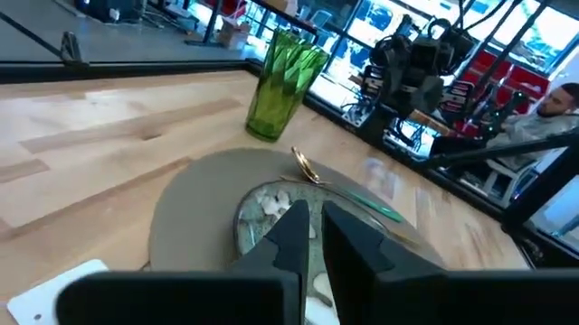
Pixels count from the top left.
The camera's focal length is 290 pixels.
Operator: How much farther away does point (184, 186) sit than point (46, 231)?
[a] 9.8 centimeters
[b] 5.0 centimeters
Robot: a
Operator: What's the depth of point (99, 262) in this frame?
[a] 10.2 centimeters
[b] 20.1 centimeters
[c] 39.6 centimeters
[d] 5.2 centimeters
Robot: b
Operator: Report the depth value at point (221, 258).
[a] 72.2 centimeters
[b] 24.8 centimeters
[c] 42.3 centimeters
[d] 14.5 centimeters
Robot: b
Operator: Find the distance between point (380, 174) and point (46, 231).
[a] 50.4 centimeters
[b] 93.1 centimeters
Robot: a
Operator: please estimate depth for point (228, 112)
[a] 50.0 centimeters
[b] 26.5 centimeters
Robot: a
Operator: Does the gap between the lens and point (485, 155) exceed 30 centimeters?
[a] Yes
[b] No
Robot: a
